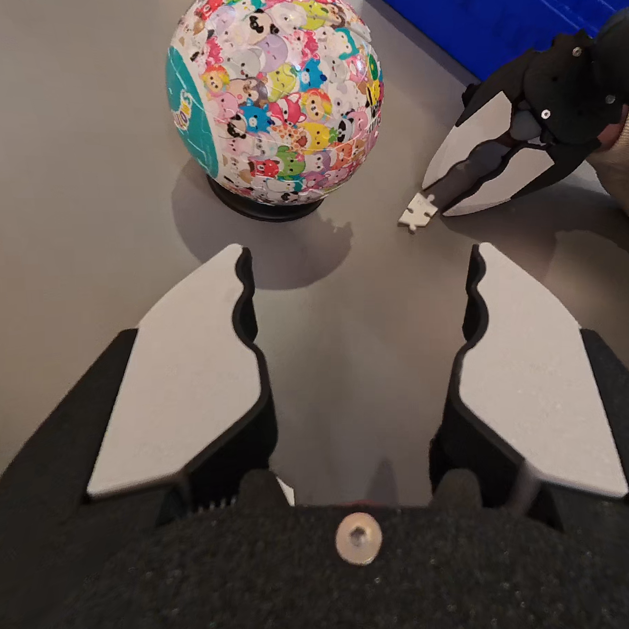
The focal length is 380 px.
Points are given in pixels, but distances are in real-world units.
**Question:** Measure the spot at (84, 27) to the spot at (84, 528), straight line.
**Answer:** 15.5 inches

**Question:** What's the camera's distance to the spot at (84, 27)?
**Answer:** 12.4 inches

**Question:** How much is the distance from the spot at (60, 309) to the spot at (490, 323)?
**Answer:** 9.1 inches

**Question:** Check if the spot at (24, 252) is closer to camera than the spot at (490, 323). (Y/N)
**Answer:** N

**Question:** I need to know if the spot at (60, 309) is closer than 18 inches to the camera. (Y/N)
**Answer:** Y

**Question:** please estimate depth for the spot at (563, 183)
**Answer:** 14.4 inches

**Question:** Is the camera more than 3.8 inches away from the spot at (84, 315)? (Y/N)
**Answer:** Y

**Question:** Tell me the distance from the viewpoint to the spot at (84, 528).
**Answer:** 2.4 inches

